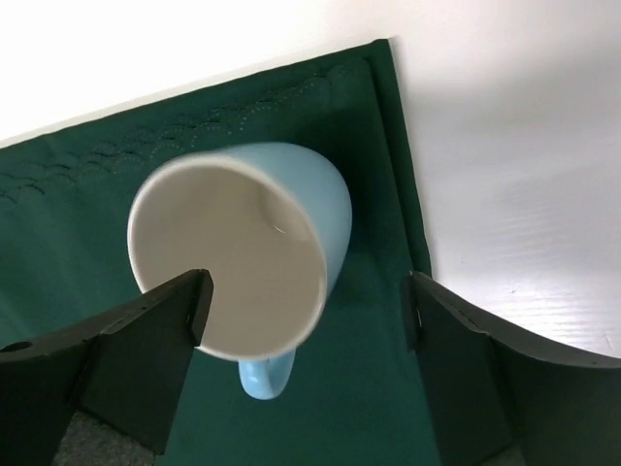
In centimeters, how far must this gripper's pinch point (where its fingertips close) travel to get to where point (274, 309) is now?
2.6

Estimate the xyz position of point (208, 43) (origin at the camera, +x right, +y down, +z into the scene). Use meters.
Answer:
(-0.067, -0.112, 0.226)

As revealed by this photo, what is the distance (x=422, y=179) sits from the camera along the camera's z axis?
0.218 meters

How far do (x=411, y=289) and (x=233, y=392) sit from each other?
7.99 inches

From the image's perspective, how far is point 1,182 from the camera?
11.41 inches

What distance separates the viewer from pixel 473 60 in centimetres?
19.5

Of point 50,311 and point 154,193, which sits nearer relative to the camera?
point 154,193

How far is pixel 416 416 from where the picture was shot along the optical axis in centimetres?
25.3

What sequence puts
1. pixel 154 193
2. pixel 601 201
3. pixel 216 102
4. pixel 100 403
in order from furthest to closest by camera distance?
pixel 216 102
pixel 601 201
pixel 154 193
pixel 100 403

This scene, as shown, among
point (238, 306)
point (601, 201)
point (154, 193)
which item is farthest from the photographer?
point (601, 201)

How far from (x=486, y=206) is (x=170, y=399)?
18.2 centimetres

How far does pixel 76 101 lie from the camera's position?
259 mm

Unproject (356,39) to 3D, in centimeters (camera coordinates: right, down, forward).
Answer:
(2.0, -10.4, 20.6)

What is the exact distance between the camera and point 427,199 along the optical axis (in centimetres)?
22.0

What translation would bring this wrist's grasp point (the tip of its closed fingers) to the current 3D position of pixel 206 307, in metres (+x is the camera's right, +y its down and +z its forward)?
(-0.039, 0.011, 0.001)

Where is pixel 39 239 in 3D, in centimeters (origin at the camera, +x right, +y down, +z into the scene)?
(-21.9, 0.7, 29.5)

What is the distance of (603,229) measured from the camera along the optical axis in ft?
0.660

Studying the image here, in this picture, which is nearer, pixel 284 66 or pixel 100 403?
pixel 100 403

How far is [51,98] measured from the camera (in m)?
0.264

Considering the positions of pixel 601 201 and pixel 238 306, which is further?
pixel 601 201

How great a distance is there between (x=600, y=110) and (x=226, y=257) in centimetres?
19.8

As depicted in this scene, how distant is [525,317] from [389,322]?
0.080m

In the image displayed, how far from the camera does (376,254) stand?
9.02 inches

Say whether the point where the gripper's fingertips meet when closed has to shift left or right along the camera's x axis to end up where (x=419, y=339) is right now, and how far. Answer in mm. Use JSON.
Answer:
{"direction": "right", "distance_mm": 40}

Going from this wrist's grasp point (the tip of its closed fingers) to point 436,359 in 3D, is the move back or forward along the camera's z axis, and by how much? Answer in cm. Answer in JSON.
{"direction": "back", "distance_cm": 3.6}

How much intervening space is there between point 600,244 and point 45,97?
36.4 centimetres

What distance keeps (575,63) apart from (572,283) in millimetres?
117
